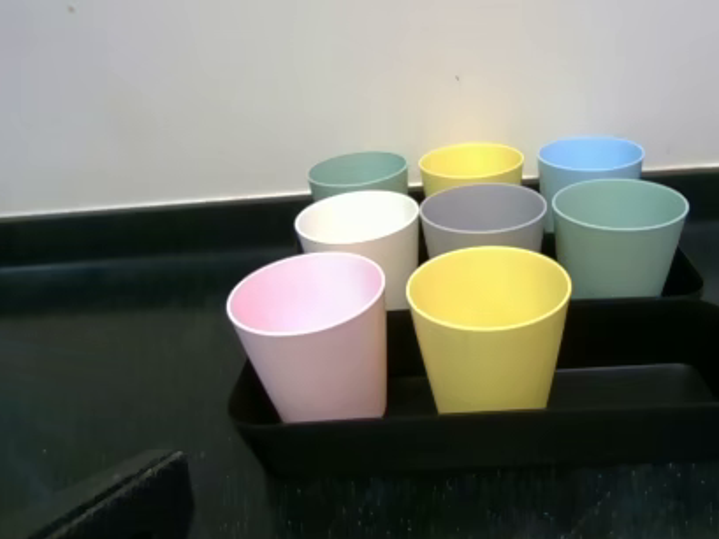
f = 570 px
<question>Please work out how wide the yellow cup located at column 489, row 290 is.
A) 40 mm
B) 109 mm
C) 66 mm
D) 24 mm</question>
<answer>C</answer>
<question>what is distance between the mint cup located at column 633, row 239 and the yellow cup located at column 489, row 290
A) 302 mm
B) 89 mm
C) 164 mm</question>
<answer>B</answer>
